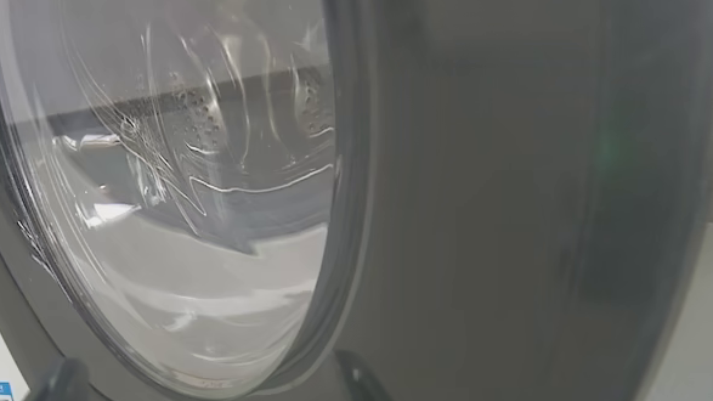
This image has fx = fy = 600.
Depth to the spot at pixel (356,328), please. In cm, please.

Approx. 15.3 centimetres.

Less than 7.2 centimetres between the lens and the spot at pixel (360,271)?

No.

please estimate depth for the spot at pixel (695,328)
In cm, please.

Approx. 103.0 centimetres.

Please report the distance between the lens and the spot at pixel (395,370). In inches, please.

Approx. 5.7 inches.

